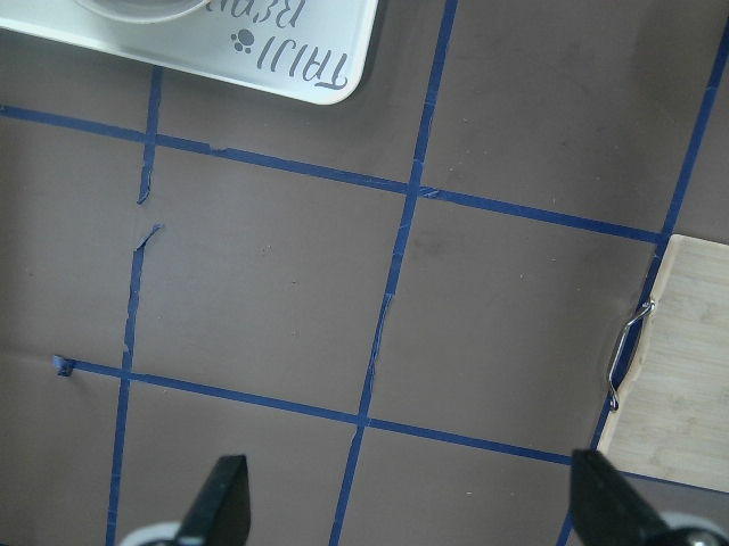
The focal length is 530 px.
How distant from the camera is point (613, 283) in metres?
0.49

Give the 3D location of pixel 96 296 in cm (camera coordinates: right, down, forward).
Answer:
(-26.4, 2.3, 51.6)

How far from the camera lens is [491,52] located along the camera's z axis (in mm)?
455

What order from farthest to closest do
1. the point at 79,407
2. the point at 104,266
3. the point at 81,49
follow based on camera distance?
the point at 79,407
the point at 104,266
the point at 81,49

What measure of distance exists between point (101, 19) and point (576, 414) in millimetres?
574

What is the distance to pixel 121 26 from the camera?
46.1cm

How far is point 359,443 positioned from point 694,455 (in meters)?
0.33

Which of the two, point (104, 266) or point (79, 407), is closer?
point (104, 266)

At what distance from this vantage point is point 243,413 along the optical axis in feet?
1.77

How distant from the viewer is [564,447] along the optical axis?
1.755 feet

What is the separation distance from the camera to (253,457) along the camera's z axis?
552 millimetres

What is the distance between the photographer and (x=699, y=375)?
1.642ft

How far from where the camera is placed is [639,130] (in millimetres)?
464

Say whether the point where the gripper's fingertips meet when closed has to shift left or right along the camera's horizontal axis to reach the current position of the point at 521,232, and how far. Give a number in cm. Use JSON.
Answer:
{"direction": "right", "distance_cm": 13.0}

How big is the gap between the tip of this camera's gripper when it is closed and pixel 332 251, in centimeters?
35.1

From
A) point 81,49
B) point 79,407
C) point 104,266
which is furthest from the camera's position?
point 79,407

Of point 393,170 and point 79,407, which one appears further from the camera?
point 79,407

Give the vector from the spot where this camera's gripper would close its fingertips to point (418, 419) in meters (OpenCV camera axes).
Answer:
(0.040, 0.090, 0.375)

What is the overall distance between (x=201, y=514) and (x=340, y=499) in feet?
1.58

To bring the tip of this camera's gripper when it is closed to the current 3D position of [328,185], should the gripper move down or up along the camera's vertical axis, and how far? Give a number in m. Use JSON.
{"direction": "up", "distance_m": 0.138}

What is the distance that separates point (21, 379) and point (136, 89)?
0.32 m

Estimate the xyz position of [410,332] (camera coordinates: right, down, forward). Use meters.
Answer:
(0.042, 0.058, 0.515)

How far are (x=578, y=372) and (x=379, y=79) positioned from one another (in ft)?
1.10

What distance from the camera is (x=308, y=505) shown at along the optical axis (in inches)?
22.14

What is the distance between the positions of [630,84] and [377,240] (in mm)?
258

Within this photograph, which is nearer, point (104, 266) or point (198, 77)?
point (198, 77)

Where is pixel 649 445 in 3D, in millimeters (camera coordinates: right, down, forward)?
(278, 170, 519)
